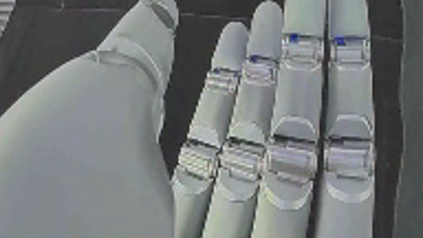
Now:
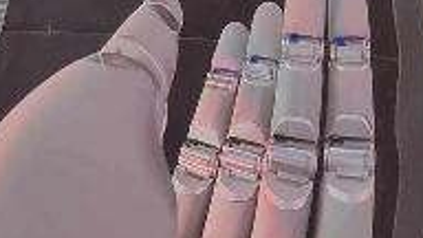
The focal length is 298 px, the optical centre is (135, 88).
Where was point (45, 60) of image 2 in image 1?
[58, 35]
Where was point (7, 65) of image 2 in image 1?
[20, 40]
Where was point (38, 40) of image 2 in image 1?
[51, 16]
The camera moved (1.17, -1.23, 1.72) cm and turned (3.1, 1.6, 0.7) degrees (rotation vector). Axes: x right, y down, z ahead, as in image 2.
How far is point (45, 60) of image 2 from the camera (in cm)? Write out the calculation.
Match in image 1: (58, 35)
Lens distortion: too large to triangulate
Depth by eye ≈ 99.3 cm
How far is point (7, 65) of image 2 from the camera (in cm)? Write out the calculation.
Match in image 1: (20, 40)
Lens distortion: too large to triangulate
Depth by eye ≈ 109.5 cm
